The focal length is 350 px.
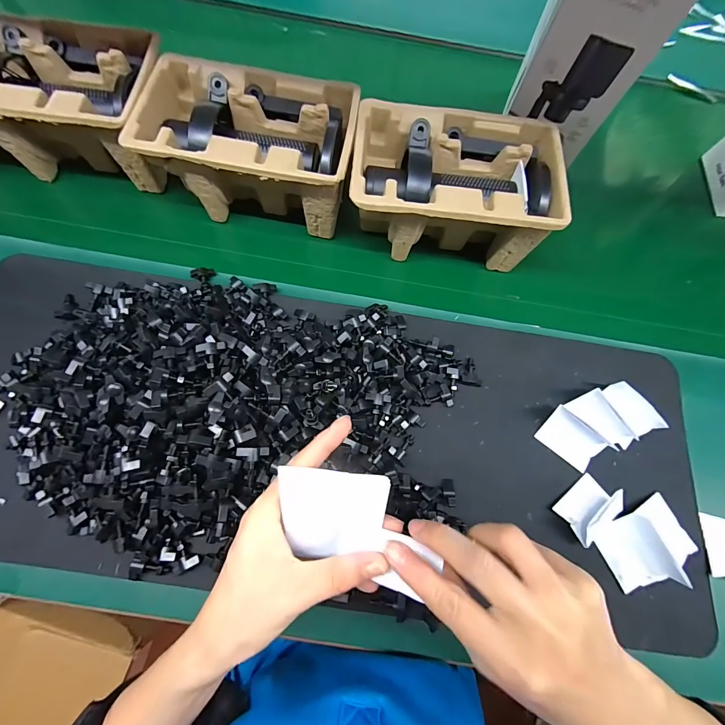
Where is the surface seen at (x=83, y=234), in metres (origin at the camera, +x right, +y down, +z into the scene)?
(-0.464, -0.213, 0.588)

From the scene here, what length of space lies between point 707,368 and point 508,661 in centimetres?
47.3

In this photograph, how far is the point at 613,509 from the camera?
34.9cm

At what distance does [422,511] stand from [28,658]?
2.403 ft

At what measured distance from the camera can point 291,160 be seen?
0.35 meters

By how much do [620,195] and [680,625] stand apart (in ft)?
4.54

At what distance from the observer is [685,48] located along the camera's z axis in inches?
25.71

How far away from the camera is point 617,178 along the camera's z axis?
1228 mm

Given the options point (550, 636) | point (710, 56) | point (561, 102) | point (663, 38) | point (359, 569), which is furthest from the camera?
point (710, 56)

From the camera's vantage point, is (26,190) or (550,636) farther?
(26,190)

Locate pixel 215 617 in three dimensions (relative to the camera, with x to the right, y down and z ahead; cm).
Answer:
(-8.2, 14.3, 19.7)

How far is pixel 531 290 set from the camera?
851mm

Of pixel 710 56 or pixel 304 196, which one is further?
pixel 710 56

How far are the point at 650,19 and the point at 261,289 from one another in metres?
0.48

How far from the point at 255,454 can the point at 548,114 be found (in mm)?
539

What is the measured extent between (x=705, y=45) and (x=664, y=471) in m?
0.80

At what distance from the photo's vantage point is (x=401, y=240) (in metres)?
0.41

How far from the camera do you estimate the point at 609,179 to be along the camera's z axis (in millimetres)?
1249

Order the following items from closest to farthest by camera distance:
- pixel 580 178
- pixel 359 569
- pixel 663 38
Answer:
pixel 359 569, pixel 663 38, pixel 580 178

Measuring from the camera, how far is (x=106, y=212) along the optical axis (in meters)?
0.49

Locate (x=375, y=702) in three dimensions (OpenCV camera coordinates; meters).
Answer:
(0.009, 0.234, 0.244)

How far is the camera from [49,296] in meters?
0.42

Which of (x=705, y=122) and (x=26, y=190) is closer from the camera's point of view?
(x=26, y=190)
